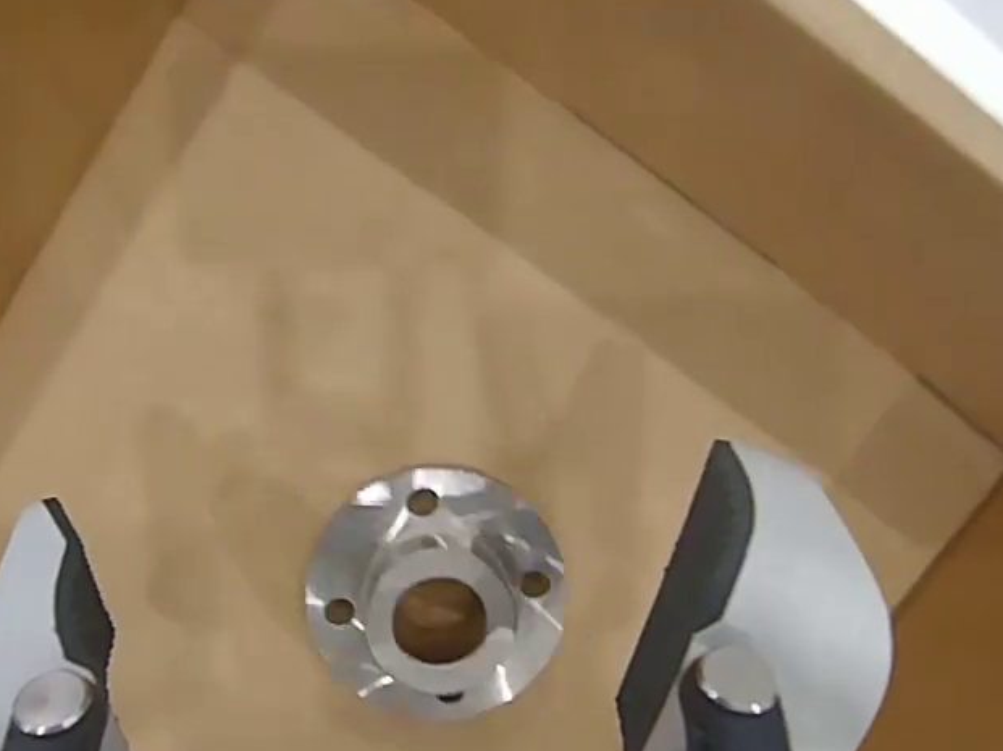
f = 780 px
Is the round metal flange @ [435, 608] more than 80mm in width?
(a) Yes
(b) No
(b) No
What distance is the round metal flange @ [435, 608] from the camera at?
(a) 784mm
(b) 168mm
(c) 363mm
(b) 168mm
